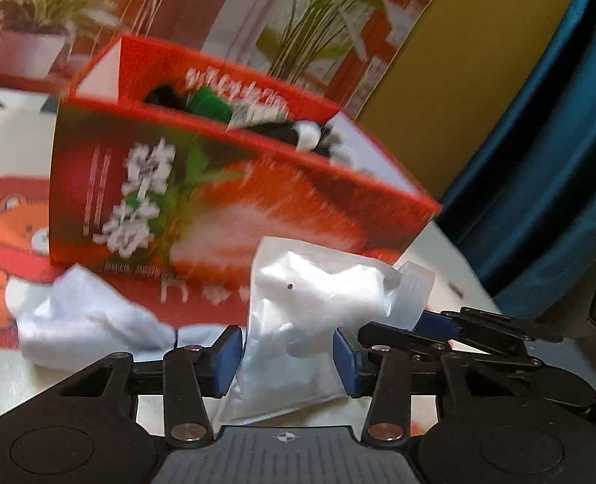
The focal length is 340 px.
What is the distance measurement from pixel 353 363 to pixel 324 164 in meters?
0.143

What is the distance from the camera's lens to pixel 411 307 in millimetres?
171

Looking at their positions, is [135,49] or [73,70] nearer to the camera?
[135,49]

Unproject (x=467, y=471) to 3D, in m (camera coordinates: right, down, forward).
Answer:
(0.031, 0.040, 0.043)

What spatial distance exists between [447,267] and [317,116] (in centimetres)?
33.1

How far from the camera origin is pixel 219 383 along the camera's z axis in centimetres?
9.2

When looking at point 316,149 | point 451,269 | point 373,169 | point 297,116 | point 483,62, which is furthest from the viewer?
point 483,62

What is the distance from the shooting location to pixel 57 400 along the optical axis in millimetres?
57

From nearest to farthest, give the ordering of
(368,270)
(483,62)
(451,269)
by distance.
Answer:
(368,270) < (451,269) < (483,62)

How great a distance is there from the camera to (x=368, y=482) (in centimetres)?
4.5

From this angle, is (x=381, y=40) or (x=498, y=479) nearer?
(x=498, y=479)

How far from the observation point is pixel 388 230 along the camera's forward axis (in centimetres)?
28.1

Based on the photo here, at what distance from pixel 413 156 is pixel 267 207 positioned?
25.56 inches

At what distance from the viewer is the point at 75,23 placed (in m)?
0.384

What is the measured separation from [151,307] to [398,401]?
0.196 m

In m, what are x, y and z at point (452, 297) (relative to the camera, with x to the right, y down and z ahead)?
(0.234, 0.082, 0.464)

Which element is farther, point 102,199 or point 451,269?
point 451,269

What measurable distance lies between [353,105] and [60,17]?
25.24 inches

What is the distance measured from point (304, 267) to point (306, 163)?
7.9cm

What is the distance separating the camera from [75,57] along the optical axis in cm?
42.8

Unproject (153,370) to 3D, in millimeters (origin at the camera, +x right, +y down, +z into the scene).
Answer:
(-42, 37, 86)

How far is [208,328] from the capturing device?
225 mm

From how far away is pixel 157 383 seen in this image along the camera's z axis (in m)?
0.084
